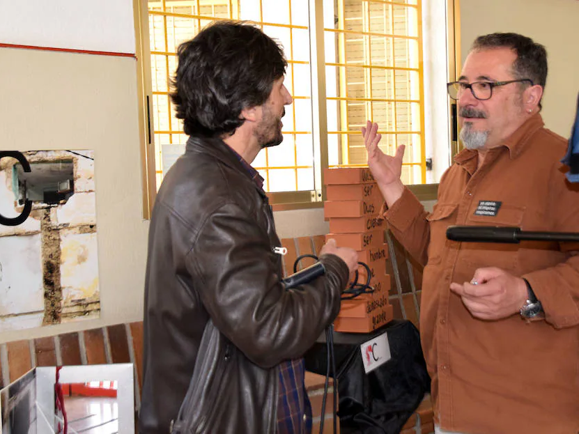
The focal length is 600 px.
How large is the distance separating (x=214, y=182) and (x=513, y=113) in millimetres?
1206

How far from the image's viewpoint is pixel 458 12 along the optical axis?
3979 millimetres

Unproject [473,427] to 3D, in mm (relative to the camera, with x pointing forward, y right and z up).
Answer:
(1880, 581, -664)

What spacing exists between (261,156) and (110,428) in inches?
77.3

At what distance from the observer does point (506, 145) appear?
6.37 feet

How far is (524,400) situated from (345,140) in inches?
110

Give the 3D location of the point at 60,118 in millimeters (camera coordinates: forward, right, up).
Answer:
(2572, -986, 424)

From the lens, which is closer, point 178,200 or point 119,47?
point 178,200

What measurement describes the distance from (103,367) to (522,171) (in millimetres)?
1660

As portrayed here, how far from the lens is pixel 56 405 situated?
222 cm

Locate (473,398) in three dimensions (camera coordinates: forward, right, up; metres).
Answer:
(1.88, 0.58, -0.57)

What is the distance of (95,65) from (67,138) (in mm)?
356

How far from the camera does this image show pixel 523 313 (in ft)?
5.39

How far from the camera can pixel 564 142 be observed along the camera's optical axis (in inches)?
75.0

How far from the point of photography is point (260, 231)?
1.30m

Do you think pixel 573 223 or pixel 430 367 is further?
pixel 430 367

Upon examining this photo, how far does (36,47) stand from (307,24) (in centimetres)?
164

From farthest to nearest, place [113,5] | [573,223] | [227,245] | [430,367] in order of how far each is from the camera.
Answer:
[113,5]
[430,367]
[573,223]
[227,245]

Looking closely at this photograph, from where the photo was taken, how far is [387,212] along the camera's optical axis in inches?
89.5

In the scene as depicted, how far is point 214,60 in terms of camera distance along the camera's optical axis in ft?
4.62

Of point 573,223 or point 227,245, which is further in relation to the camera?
point 573,223

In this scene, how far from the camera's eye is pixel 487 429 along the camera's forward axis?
1857 mm

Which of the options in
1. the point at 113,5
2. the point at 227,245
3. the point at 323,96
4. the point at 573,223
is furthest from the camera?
the point at 323,96
